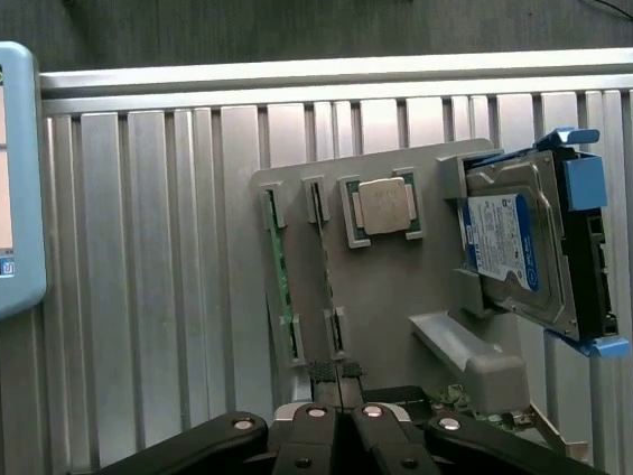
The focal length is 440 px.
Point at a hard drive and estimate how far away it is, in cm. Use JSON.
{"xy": [532, 234], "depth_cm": 25.4}
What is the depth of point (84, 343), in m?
0.369
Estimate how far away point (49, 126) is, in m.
0.367
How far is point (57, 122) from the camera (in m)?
0.368
